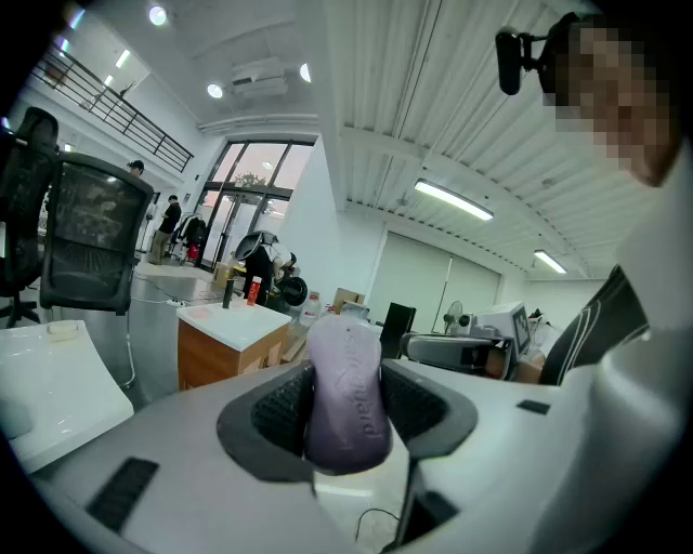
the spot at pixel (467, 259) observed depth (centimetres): 356.4
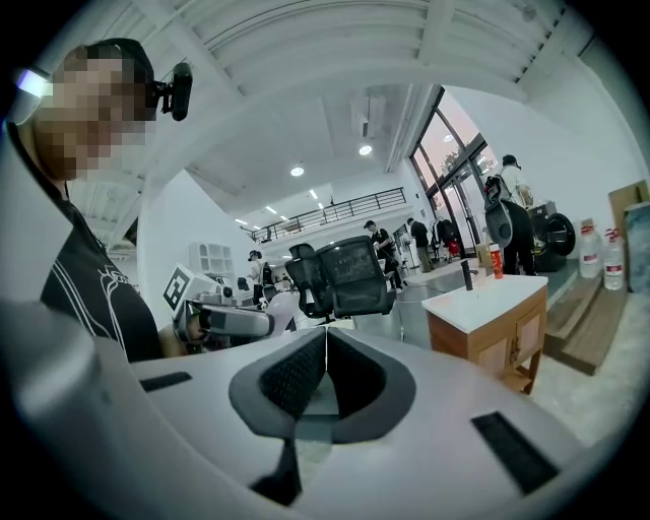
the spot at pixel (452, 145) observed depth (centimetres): 302.5
